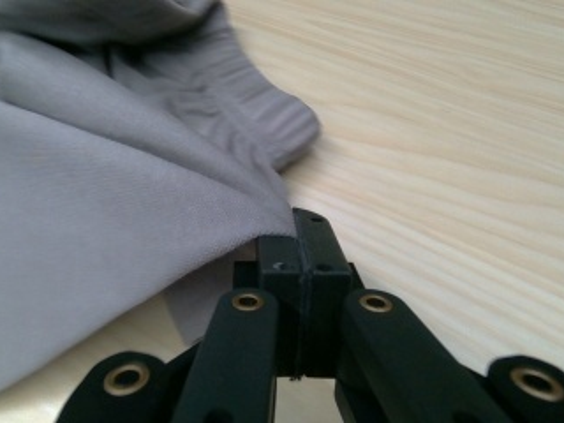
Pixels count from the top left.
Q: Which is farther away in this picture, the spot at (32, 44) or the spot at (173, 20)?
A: The spot at (173, 20).
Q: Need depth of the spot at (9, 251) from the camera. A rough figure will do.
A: ~15 cm.
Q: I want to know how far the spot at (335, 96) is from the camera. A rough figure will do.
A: ~20 cm.
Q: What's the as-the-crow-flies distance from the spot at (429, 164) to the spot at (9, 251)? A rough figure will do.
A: ~18 cm.
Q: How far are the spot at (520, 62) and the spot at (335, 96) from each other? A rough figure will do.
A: ~10 cm.
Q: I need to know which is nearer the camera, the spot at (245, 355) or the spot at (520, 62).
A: The spot at (245, 355).
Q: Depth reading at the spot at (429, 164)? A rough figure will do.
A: ~17 cm.
